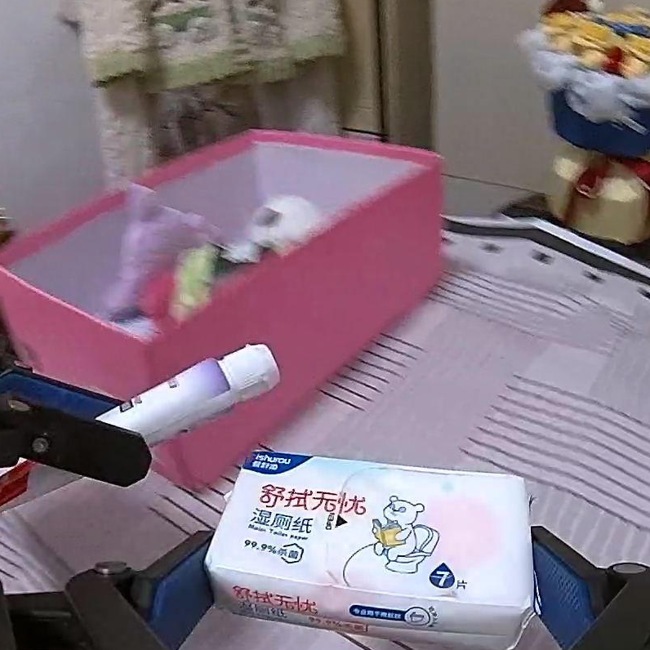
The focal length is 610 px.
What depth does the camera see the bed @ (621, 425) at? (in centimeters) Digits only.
37.1

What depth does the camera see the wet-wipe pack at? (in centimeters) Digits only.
12.8

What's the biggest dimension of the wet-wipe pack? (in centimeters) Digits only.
7.1

